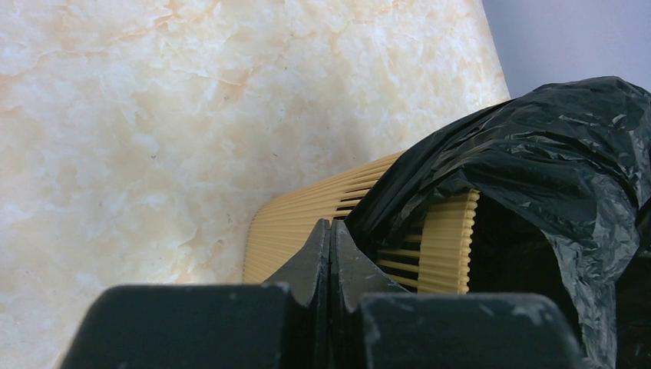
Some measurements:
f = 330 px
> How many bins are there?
There is one bin.
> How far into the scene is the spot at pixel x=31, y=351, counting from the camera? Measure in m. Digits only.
0.271
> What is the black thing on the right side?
A black plastic bag.
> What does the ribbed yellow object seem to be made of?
It seems to be made of plastic.
